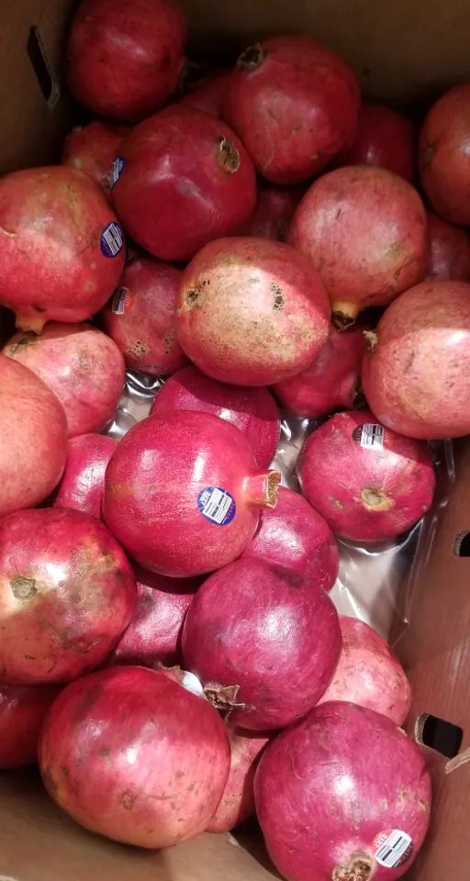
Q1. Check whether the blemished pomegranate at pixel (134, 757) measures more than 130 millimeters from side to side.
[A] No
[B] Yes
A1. [A] No

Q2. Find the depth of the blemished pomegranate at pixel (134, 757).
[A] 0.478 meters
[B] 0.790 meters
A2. [A] 0.478 meters

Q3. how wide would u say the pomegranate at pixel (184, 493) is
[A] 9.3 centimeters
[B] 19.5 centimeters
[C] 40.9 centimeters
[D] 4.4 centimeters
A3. [A] 9.3 centimeters

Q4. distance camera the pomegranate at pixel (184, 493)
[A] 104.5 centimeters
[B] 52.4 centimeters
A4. [B] 52.4 centimeters

